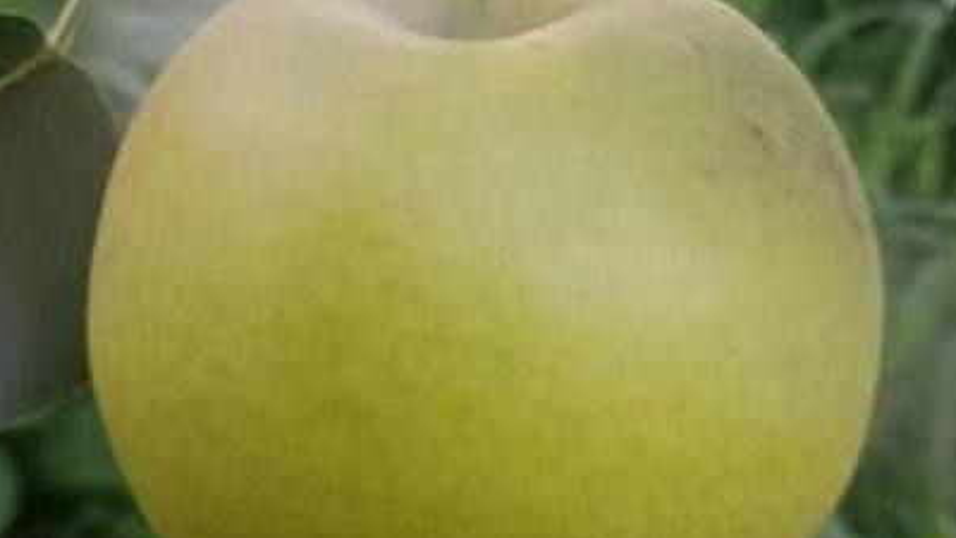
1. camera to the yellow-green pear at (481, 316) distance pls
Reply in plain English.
Along the camera's viewing axis, the yellow-green pear at (481, 316) is 358 millimetres out.
